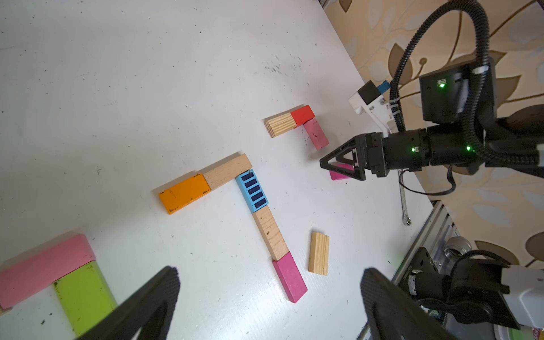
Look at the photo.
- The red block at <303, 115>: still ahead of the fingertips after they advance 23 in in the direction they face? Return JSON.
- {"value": false}
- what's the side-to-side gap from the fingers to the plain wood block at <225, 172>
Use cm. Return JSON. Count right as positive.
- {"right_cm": -6.8}
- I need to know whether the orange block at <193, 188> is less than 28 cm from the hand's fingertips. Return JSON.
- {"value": true}
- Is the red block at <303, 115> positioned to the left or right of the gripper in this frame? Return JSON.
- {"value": "right"}
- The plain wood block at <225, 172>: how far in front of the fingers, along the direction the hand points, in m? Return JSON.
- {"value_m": 0.186}
